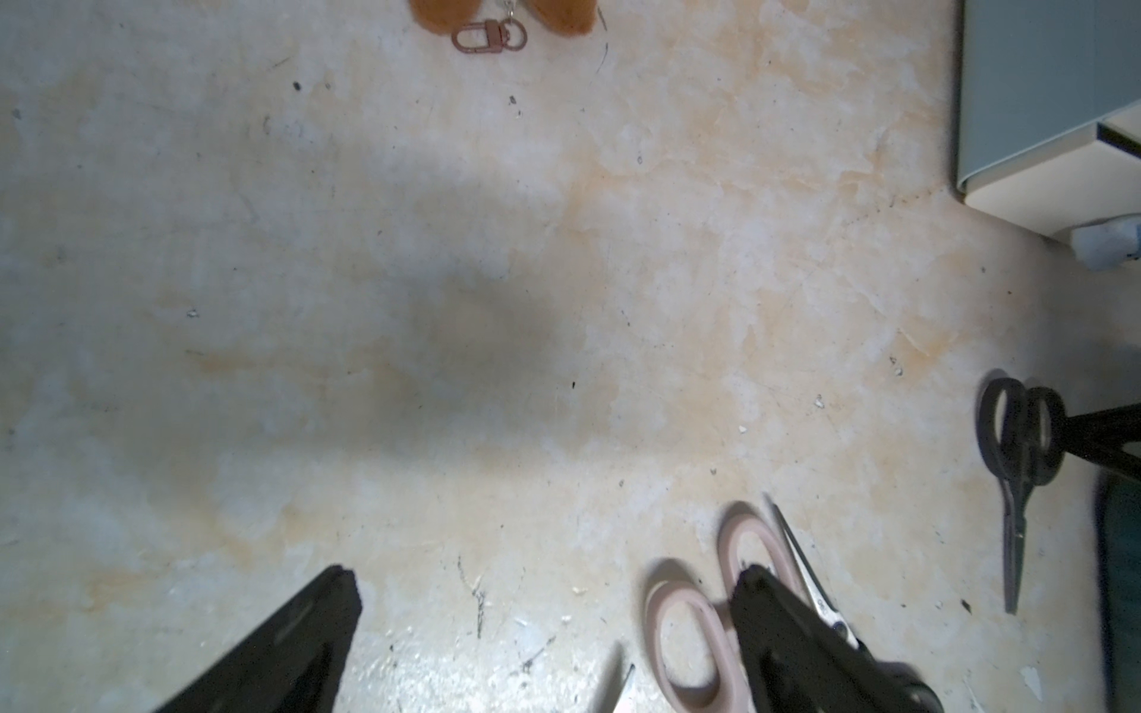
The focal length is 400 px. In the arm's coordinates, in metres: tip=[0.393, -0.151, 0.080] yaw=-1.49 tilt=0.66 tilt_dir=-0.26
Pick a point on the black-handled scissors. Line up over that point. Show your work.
Black-handled scissors: pixel (1024, 451)
Where the gripper would land: (517, 517)
Offset right in the picture ~ 0.280 m
Offset up in the picture ~ 0.017 m
Picture right, in the arm's axes = (cos(yaw), sin(yaw)) = (cos(-1.49), sin(-1.49)) = (0.081, -0.997)
Picture up, in the arm's axes = (-sin(yaw), cos(yaw)) = (0.997, 0.081)
Move = offset right * picture right + offset up * picture up = 0.280 * (0.081, -0.997) + 0.017 * (0.997, 0.081) = (0.040, -0.278) m
Target = tip + move = (0.393, -0.151) + (0.040, -0.278) = (0.433, -0.429) m
Distance to move = sqrt(0.040**2 + (-0.278)**2) = 0.281 m
Already lined up (within 0.02 m)? 0.281 >= 0.02, so no
